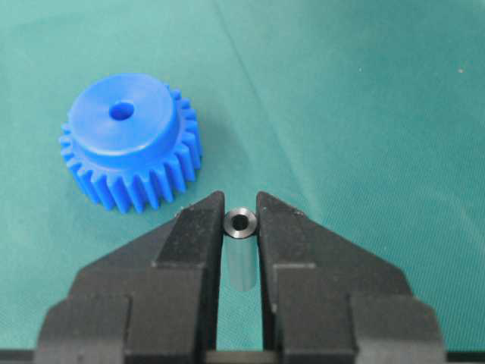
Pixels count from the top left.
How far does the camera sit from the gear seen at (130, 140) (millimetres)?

260mm

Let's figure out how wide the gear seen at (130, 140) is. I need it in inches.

3.0in

